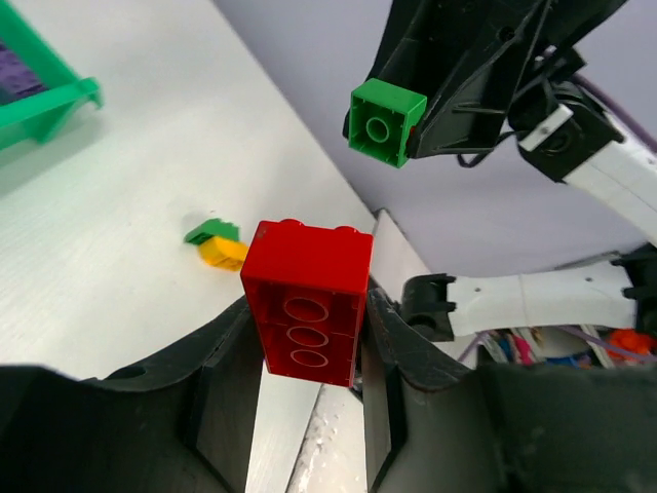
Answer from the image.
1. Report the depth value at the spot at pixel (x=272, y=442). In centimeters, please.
Approximately 41.1 centimeters.
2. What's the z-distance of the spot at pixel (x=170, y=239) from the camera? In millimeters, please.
Approximately 402 millimeters.
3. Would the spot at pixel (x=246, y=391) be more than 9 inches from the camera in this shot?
Nope.
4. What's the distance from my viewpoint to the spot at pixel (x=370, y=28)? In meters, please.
Approximately 0.618 meters.
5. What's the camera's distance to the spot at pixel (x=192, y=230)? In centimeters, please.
Approximately 42.6 centimeters.
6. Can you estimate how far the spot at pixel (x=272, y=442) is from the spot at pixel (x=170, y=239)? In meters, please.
Approximately 0.231 meters.
